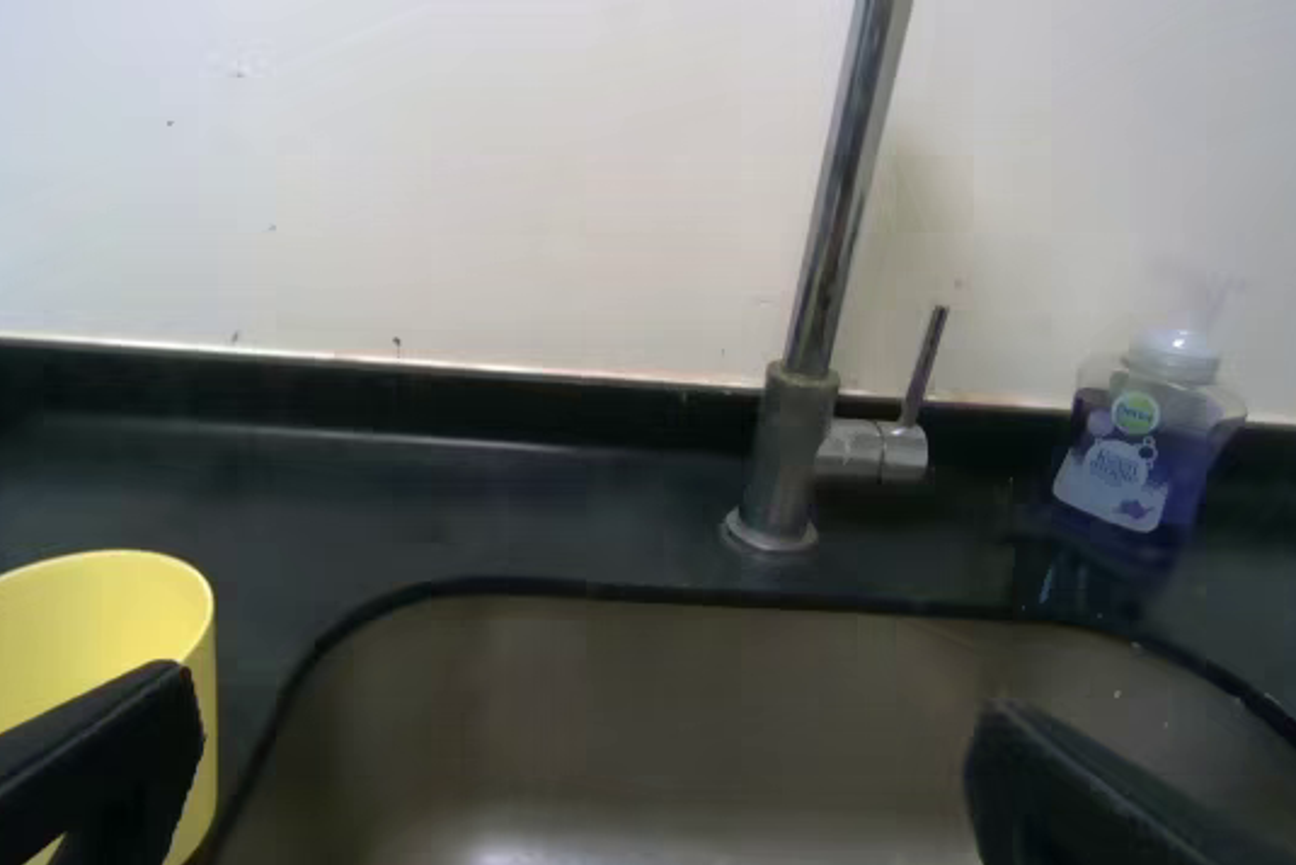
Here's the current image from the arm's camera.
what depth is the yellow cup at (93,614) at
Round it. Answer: Looks like 0.25 metres.
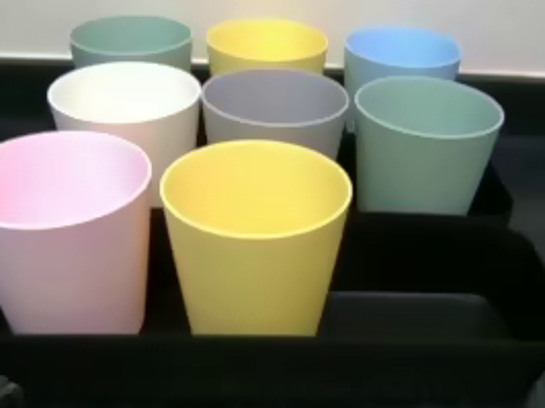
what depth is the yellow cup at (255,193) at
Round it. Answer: Looks like 0.29 metres.
